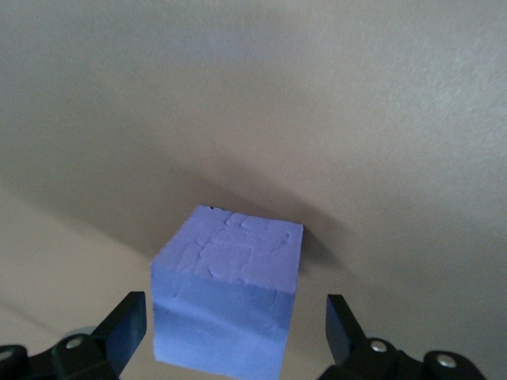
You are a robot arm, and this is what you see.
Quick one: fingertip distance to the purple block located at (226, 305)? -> 4.5 cm.
